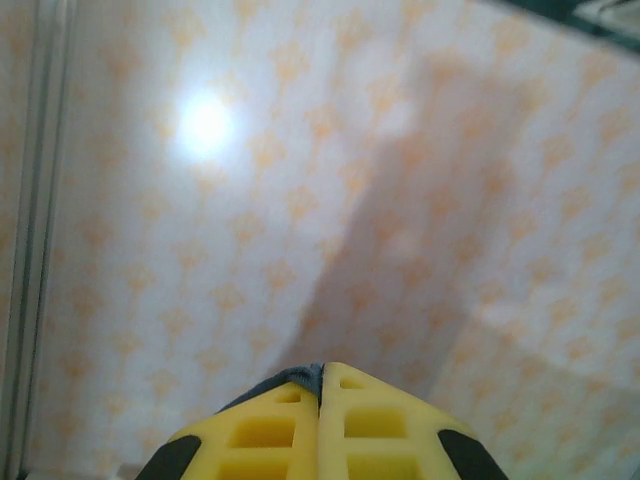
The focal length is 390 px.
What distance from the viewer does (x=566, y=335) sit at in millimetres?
708

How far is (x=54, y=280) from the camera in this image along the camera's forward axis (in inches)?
23.87

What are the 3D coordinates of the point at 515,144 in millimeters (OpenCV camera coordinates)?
(305, -147, 595)

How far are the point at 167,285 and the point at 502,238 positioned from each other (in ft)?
1.80

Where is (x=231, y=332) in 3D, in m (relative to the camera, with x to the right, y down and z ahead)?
(-0.140, 0.153, 0.658)

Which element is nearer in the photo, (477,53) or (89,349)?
(477,53)

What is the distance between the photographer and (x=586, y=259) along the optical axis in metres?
0.66

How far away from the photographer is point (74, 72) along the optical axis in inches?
20.46

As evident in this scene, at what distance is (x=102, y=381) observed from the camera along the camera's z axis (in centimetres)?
66.7

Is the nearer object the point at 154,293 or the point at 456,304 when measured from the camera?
the point at 154,293

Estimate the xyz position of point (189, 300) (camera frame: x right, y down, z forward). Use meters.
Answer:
(-0.203, 0.096, 0.634)

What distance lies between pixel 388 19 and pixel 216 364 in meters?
0.60

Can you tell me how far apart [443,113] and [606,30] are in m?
0.25

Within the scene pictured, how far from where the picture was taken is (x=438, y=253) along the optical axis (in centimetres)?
64.2

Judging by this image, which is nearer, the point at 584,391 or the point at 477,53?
the point at 477,53

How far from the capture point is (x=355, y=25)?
52.9cm

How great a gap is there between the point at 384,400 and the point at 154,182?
572 mm

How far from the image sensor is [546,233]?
0.64 metres

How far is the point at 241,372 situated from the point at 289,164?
1.206ft

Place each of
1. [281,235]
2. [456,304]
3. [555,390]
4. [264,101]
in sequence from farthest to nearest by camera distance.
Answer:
[555,390], [456,304], [281,235], [264,101]

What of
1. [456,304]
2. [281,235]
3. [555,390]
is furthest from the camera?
[555,390]

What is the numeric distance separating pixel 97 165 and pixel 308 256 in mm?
336

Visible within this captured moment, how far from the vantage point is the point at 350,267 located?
638mm
